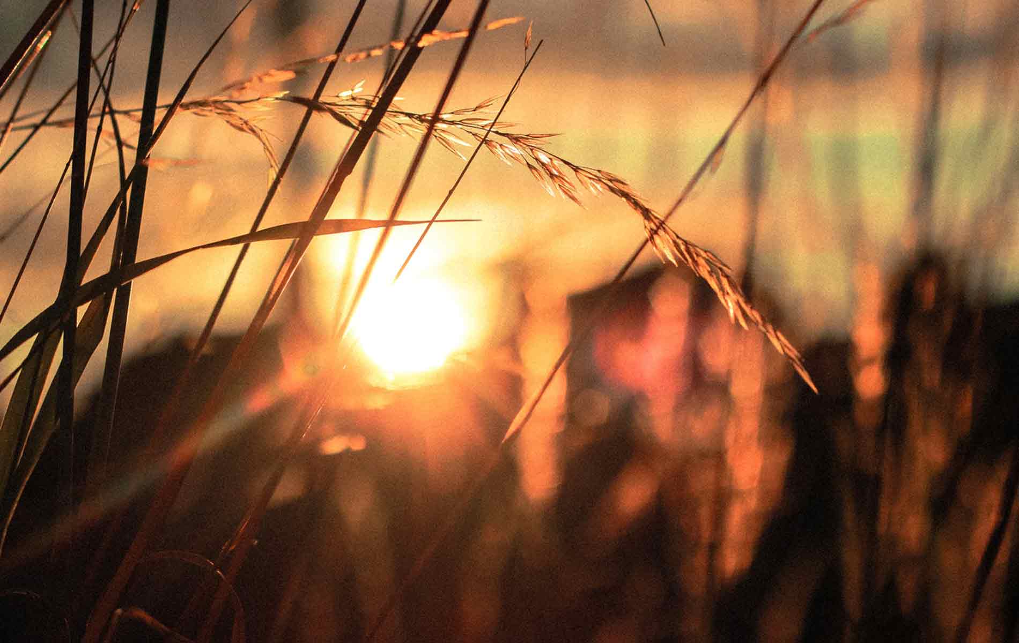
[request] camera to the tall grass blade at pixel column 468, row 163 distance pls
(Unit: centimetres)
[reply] 28 cm
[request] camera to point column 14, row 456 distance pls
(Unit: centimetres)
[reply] 25 cm
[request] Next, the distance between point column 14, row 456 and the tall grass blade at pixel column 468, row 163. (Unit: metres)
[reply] 0.16 m
